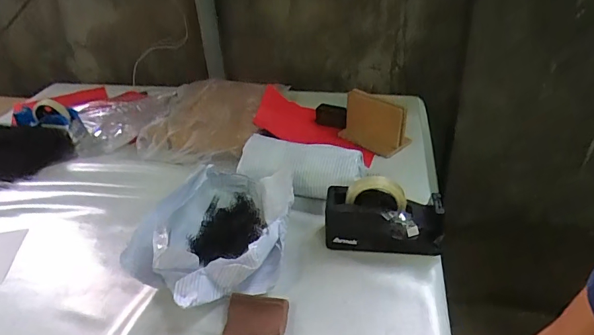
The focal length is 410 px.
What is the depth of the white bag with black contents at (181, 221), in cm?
72.3
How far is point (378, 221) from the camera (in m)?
0.681
